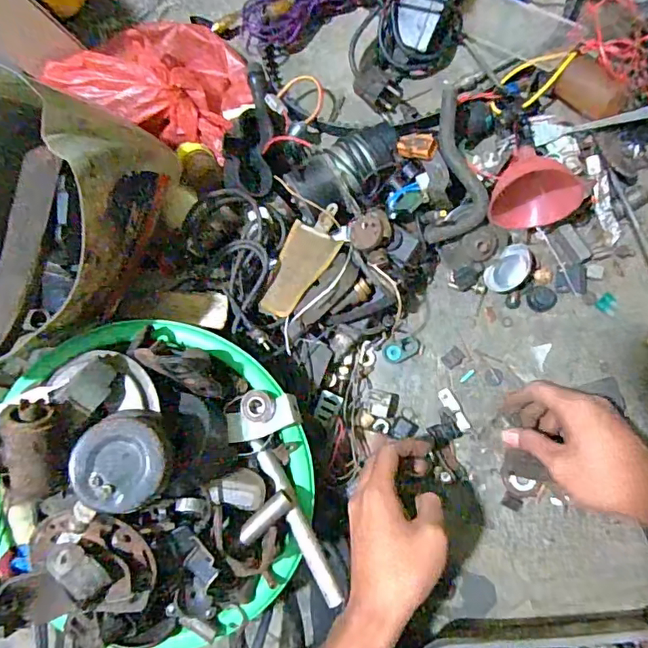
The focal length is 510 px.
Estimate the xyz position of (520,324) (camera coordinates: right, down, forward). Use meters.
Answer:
(0.198, 0.000, 0.510)

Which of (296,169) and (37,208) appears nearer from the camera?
(37,208)

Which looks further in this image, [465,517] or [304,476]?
[465,517]

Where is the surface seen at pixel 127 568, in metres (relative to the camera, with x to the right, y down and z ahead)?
(-0.133, 0.166, 0.343)

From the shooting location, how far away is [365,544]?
390 mm

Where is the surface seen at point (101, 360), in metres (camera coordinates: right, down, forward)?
(-0.163, 0.027, 0.370)

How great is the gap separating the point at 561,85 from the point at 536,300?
221mm

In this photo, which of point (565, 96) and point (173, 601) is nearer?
point (173, 601)

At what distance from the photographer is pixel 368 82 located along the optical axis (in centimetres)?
50.2

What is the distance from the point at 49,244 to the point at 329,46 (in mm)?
366

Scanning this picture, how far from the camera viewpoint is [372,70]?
1.665 feet

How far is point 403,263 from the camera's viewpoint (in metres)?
0.485

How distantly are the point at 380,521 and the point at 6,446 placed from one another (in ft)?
0.873

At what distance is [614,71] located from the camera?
1.508 feet

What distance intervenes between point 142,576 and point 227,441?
0.357 feet

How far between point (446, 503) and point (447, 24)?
48.1cm

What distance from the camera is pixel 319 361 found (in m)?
0.506

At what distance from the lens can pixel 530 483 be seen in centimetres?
49.2

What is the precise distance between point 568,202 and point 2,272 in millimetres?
476

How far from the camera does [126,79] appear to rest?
48.2cm

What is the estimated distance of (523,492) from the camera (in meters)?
0.492
